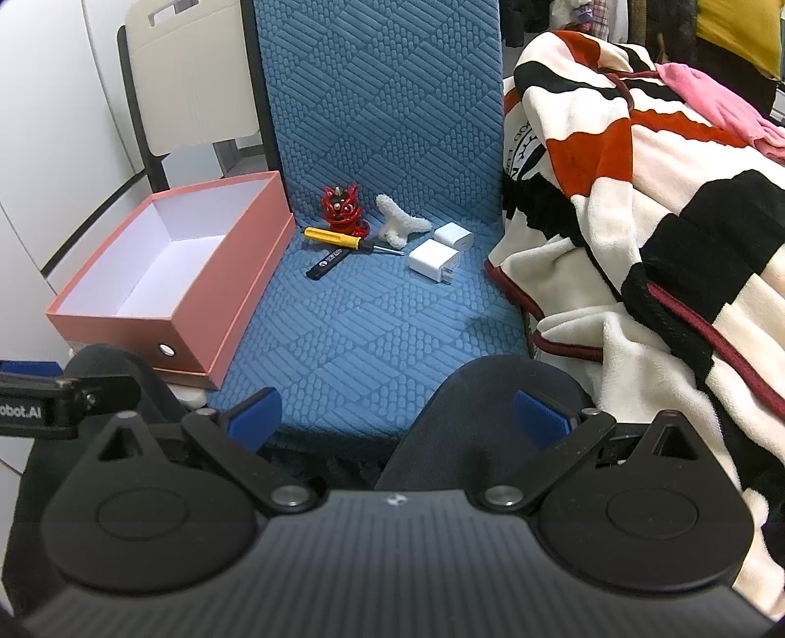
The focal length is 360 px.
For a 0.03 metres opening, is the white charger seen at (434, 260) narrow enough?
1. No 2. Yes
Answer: 1
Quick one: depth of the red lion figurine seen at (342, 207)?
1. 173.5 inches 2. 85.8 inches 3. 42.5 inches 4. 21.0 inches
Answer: 4
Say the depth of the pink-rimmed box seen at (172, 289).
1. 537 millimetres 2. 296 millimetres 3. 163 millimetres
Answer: 1
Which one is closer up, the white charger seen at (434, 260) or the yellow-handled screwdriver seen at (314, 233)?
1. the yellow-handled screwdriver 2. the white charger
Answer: 2
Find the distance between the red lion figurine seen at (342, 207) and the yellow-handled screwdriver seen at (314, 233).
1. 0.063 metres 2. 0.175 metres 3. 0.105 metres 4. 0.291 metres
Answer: 1
